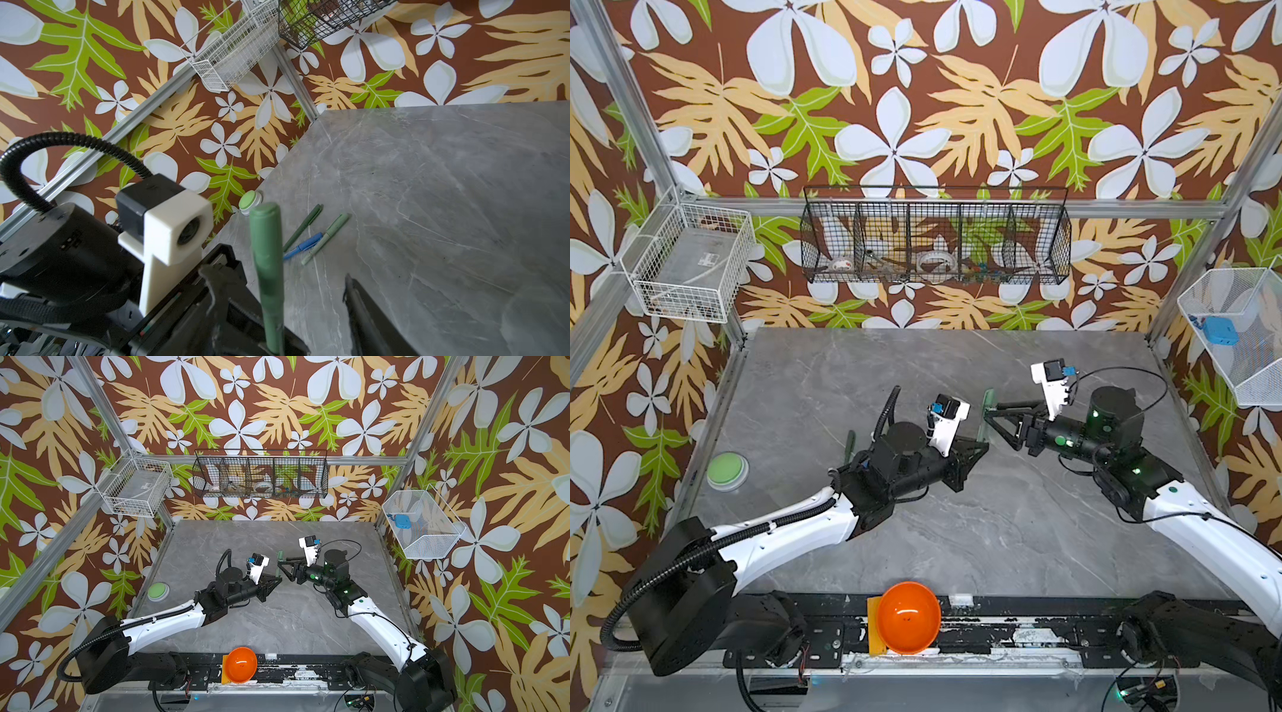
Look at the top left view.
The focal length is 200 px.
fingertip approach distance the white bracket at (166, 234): 2.1 cm
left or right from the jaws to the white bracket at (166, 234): left
